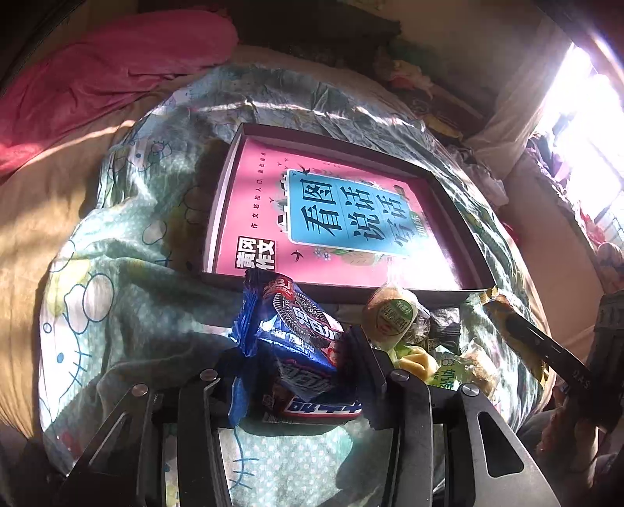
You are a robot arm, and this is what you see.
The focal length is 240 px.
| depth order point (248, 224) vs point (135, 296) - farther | Point (248, 224) |
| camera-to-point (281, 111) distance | 380 millimeters |
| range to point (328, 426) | 137 millimeters |
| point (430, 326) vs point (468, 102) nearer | Point (430, 326) |
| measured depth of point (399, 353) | 160 millimeters |
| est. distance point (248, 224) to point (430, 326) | 177 millimeters |
